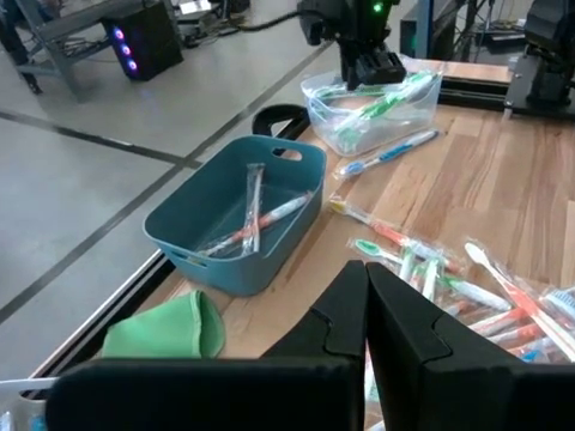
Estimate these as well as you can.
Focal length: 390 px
Estimate the grey-blue plastic bin's real width, not how big it looks in the image. (in centimetres) 21.7
